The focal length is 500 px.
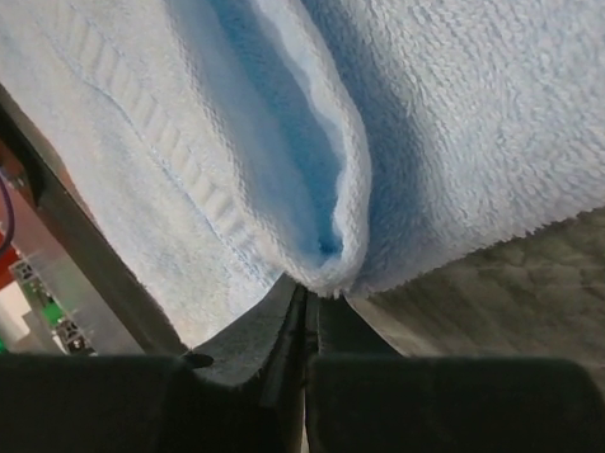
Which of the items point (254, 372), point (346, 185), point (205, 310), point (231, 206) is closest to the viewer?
point (254, 372)

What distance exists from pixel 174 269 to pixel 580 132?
153 millimetres

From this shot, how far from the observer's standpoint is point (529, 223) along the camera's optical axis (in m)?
0.086

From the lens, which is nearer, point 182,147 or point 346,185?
point 346,185

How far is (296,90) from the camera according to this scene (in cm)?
10.8

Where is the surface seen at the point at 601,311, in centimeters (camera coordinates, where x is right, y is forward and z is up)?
(5.6, 9.1, -1.6)

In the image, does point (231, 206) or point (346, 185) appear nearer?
point (346, 185)

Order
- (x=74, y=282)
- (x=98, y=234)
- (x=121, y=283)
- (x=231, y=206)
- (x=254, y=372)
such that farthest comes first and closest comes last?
(x=74, y=282) → (x=121, y=283) → (x=98, y=234) → (x=231, y=206) → (x=254, y=372)

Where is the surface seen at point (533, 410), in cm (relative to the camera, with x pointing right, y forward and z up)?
(1.5, 3.1, -1.2)

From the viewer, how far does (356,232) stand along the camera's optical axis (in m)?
0.105

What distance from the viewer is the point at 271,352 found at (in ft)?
0.266

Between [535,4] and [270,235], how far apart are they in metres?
0.071

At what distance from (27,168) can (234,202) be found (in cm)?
31.7

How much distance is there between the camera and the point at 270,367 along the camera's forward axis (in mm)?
74

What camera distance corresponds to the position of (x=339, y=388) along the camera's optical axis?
0.033 meters

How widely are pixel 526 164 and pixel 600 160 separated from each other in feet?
0.036

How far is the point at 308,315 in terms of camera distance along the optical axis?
0.101 meters

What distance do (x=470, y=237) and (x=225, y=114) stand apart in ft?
0.199

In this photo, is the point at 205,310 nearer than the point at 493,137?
No

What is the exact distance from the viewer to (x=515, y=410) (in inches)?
1.23

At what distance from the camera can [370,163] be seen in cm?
10.2

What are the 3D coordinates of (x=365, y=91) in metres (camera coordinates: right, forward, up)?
(0.012, 0.097, 0.026)
